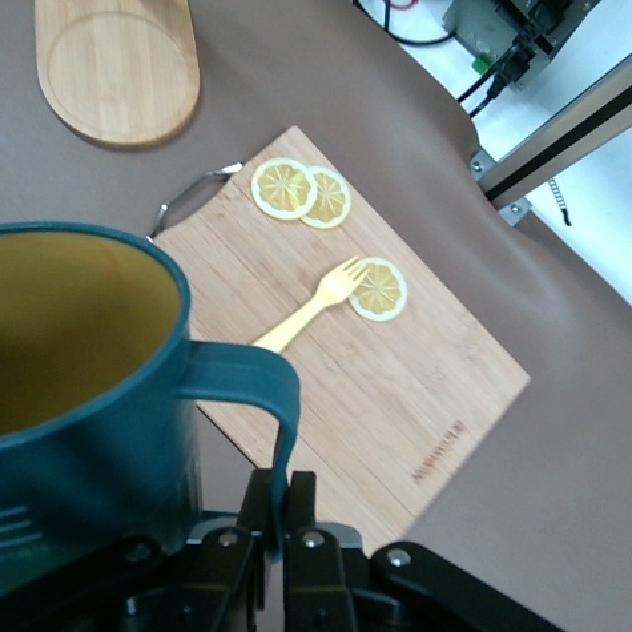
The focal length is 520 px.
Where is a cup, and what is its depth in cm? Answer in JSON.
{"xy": [33, 411], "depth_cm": 15.7}
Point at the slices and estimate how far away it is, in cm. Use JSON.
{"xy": [286, 186], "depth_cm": 46.0}
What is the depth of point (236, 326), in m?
0.44
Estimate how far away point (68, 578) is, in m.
0.10
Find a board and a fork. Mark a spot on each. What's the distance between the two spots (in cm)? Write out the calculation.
Board: at (419, 387), depth ~ 46.7 cm
Fork: at (314, 309), depth ~ 44.8 cm
Offset in the image plane ~ 11.8 cm
Depth offset = 46.7 - 44.8 = 1.9 cm
Total distance = sqrt(offset in the image plane**2 + depth offset**2) = sqrt(11.8**2 + 1.9**2) = 12.0 cm
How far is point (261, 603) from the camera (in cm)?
13.2
